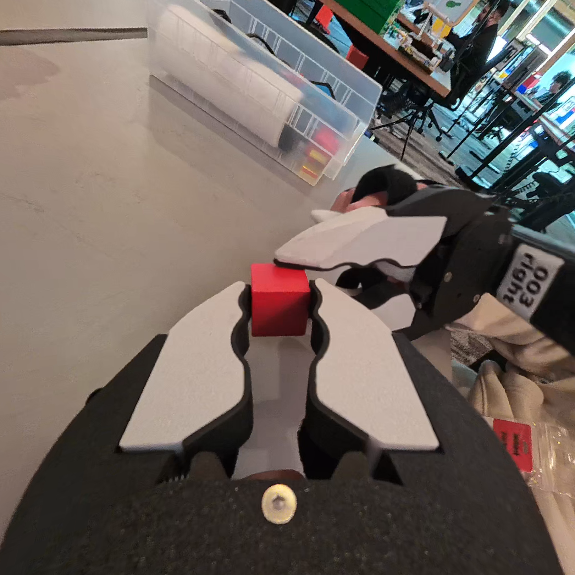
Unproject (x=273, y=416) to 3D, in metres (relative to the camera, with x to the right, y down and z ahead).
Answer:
(-0.010, 0.092, 0.197)

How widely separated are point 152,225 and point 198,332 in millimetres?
194

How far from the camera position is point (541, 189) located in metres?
3.159

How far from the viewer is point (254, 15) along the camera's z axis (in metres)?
0.480

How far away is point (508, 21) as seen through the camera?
4612 millimetres

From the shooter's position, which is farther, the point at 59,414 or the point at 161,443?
the point at 59,414

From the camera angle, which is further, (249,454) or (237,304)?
(249,454)

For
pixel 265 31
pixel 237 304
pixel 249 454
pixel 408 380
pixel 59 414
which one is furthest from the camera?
pixel 265 31

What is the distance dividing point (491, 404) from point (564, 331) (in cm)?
24.6

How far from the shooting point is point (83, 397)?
6.20 inches

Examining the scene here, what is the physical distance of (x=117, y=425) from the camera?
63 mm

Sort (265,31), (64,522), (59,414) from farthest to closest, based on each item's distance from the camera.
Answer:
(265,31) > (59,414) > (64,522)

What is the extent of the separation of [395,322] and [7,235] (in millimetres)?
262

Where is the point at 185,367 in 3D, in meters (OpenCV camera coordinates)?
(-0.029, 0.023, 0.079)

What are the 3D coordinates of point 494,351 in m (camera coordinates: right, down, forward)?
(0.346, 0.110, 0.478)

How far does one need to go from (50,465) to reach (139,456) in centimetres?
1.7

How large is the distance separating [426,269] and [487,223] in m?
0.038

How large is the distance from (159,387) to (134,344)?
133 mm

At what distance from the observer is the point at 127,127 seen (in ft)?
1.025

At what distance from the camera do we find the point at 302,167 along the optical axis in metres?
0.402

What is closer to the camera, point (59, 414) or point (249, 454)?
point (59, 414)

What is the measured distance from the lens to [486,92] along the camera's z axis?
4276mm

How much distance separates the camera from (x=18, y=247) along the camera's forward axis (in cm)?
19.1
